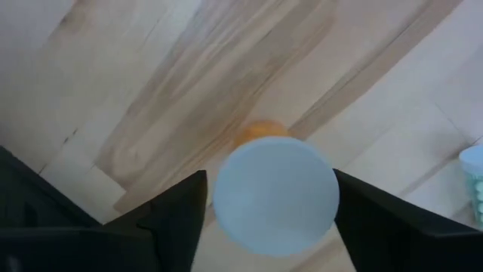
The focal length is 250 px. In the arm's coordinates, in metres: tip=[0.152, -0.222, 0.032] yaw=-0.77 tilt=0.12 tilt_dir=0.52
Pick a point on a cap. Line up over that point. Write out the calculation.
Cap: at (275, 197)
Spot straight below the gripper: (266, 180)
Error right in the image ≈ 0.001 m
Error up in the image ≈ 0.002 m
Image right, in the arm's axes = (cos(yaw), sin(yaw)) = (cos(-0.77), sin(-0.77)) = (0.718, -0.696)
Image up, in the arm's axes = (-sin(yaw), cos(yaw)) = (0.696, 0.718)
Move = error right × image right + error up × image up = 0.001 × (0.718, -0.696) + 0.002 × (0.696, 0.718) = (0.002, 0.001) m
Goal = tip + move = (0.152, -0.222) + (0.002, 0.001) = (0.154, -0.221) m
Distance to move = √(0.002² + 0.001²) = 0.002 m
Lined up before the move (within 0.02 m)? 0.002 < 0.02, so yes
